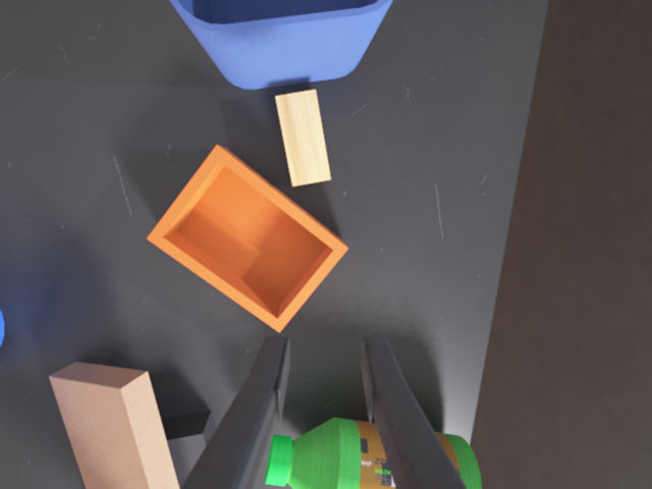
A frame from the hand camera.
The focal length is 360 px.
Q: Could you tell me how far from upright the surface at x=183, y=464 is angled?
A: 90 degrees
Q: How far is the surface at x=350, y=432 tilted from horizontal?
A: 85 degrees
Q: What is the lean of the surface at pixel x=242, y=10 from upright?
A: 90 degrees
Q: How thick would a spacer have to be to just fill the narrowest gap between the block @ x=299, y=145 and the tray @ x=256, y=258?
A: 0.009 meters
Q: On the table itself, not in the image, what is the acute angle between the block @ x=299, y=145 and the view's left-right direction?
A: 80 degrees
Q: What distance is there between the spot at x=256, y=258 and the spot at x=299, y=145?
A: 0.084 meters
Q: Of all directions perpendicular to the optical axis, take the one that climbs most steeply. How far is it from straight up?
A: 79 degrees
